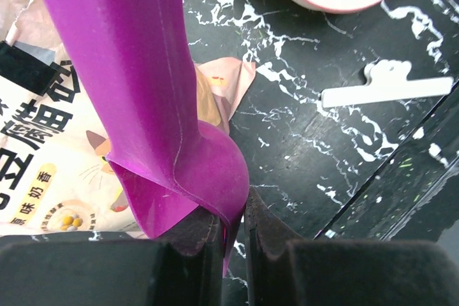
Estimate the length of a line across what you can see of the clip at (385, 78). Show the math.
True span: about 4.6 cm
Edges: (384, 61), (388, 100)
Span in pixels = sqrt((388 - 384)^2 + (100 - 61)^2) = 39 px
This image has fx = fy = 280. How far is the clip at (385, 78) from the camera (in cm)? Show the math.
Depth = focal length * true span / span in pixels = 280 * 4.6 / 39 = 33.0 cm
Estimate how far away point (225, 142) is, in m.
0.110
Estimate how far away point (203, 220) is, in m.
0.092
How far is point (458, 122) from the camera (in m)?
0.332
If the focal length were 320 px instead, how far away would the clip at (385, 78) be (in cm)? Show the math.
Depth = focal length * true span / span in pixels = 320 * 4.6 / 39 = 37.7 cm
